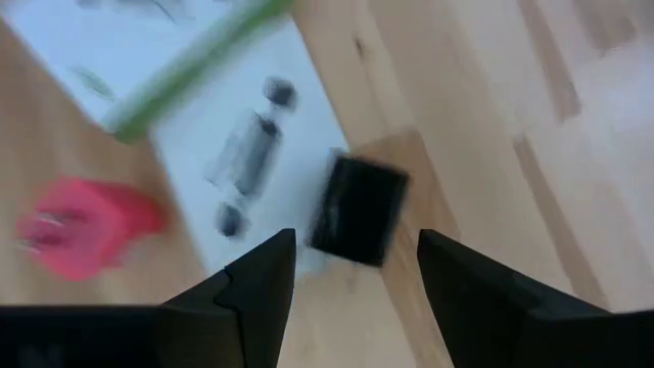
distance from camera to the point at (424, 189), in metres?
0.172
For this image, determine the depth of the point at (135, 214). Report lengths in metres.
0.144
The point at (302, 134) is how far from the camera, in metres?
0.155
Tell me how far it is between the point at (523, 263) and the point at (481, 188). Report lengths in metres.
0.044
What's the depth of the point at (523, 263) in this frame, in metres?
0.171
